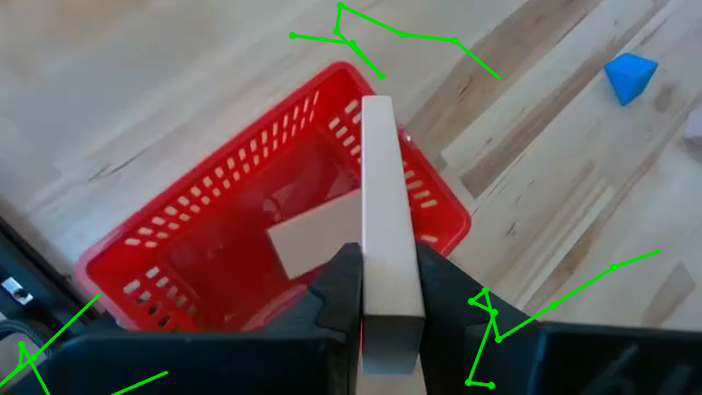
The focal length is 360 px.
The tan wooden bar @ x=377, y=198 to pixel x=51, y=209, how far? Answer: 18.7 cm
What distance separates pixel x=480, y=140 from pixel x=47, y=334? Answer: 28.8 cm
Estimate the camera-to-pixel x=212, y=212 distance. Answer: 20.3 cm
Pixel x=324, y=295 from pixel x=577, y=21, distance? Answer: 35.5 cm
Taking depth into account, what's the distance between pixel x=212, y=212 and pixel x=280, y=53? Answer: 11.1 cm
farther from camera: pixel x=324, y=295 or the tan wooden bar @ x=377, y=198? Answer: The tan wooden bar @ x=377, y=198
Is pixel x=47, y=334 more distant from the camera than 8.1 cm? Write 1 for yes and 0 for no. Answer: 1
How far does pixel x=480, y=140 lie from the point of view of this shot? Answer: 27.1 cm
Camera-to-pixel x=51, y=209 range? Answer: 18.9 cm
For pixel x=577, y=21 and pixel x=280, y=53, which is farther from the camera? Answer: Pixel x=577, y=21
